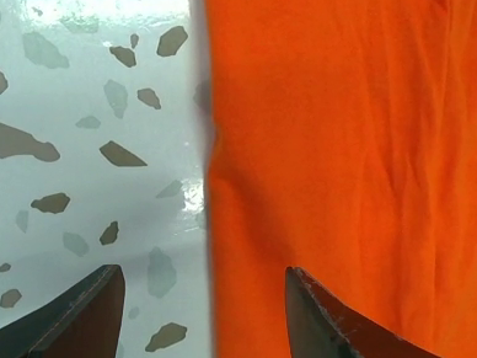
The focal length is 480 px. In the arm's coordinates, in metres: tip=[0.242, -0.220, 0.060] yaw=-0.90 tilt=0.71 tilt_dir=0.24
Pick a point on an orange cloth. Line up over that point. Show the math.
Orange cloth: at (391, 33)
Going straight down, the gripper lands at: (163, 231)
Offset right in the picture ≈ 0.100 m
Offset up in the picture ≈ 0.081 m
Picture right, in the arm's axes = (cos(yaw), sin(yaw)) = (cos(-0.90), sin(-0.90)) = (0.622, -0.783)
Picture up, in the arm's axes = (-sin(yaw), cos(yaw)) = (0.783, 0.622)
Move = offset right · picture right + offset up · picture up = 0.100 · (0.622, -0.783) + 0.081 · (0.783, 0.622) = (0.126, -0.028) m
Target = tip + move = (0.242, -0.220) + (0.126, -0.028) = (0.368, -0.248) m
Distance to move = √(0.126² + (-0.028)²) = 0.129 m
Lined up before moving (within 0.02 m)? 0.129 ≥ 0.02, so no
